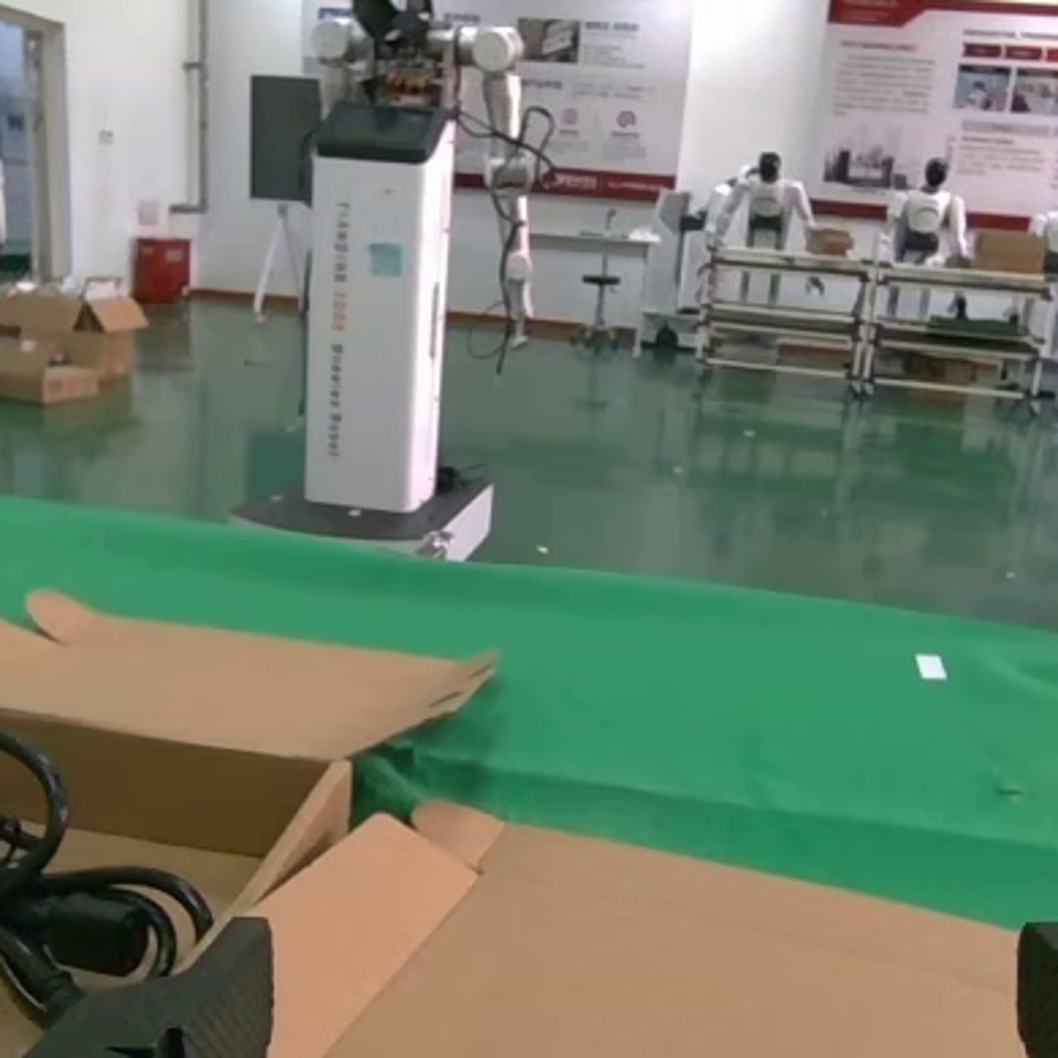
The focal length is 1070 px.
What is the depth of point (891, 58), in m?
6.360
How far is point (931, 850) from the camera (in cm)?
49.5
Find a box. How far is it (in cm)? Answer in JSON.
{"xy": [1002, 253], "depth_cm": 614.4}
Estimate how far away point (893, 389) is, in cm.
613.3
